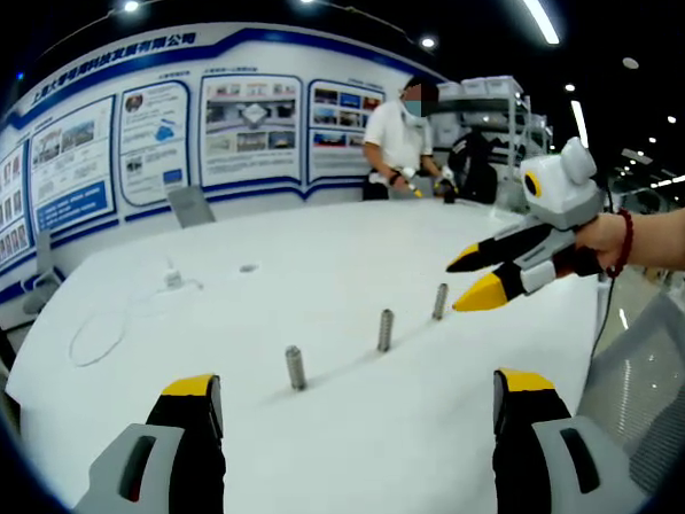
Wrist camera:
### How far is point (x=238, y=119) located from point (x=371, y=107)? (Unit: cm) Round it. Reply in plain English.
Approximately 149 centimeters.

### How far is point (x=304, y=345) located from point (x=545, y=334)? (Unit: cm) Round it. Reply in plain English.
Approximately 38 centimeters.

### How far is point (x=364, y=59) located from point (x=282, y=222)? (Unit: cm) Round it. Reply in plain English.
Approximately 249 centimeters.

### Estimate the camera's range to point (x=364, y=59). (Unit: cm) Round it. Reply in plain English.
Its depth is about 209 centimeters.

